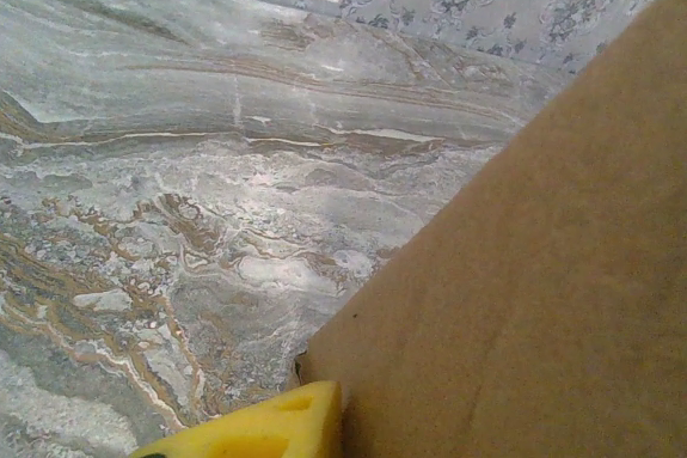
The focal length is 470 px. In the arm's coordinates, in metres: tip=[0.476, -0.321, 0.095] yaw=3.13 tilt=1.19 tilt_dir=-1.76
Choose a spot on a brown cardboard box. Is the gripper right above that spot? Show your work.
Brown cardboard box: at (550, 356)
Spot straight below the gripper: (388, 405)
Error right in the picture ≈ 0.000 m
Error up in the picture ≈ -0.010 m, after correcting for the viewing angle (in raw pixels, the point is above the landing spot)
Picture right, in the arm's axes = (cos(yaw), sin(yaw)) = (cos(3.13), sin(3.13)) = (-1.000, 0.012)
Picture up, in the arm's axes = (-sin(yaw), cos(yaw)) = (-0.012, -1.000)
Move = error right · picture right + error up · picture up = 0.000 · (-1.000, 0.012) + (-0.010) · (-0.012, -1.000) = (0.000, 0.010) m
Target = tip + move = (0.476, -0.321) + (0.000, 0.010) = (0.476, -0.311) m
Length of the move = √(0.000² + 0.010²) = 0.010 m
Lined up (within 0.02 m)? 0.010 < 0.02, so yes
